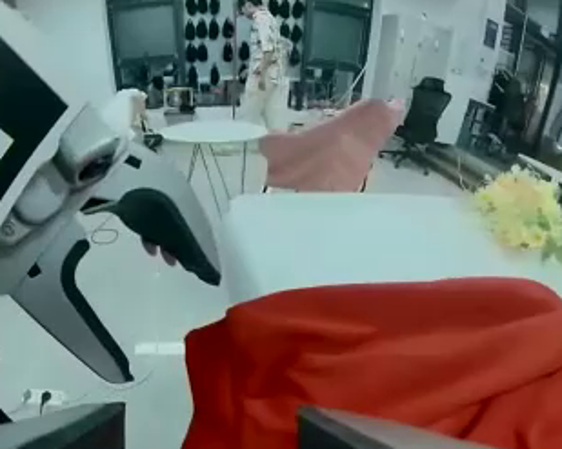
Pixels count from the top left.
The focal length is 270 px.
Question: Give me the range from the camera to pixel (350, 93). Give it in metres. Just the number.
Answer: 4.184

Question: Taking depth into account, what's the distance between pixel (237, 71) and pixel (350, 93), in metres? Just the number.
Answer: 1.686

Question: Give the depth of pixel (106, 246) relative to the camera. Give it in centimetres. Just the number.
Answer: 148.6

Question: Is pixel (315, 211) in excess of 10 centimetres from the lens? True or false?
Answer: true

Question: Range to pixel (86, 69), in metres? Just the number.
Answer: 2.907

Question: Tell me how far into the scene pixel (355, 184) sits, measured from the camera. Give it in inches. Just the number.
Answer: 62.6

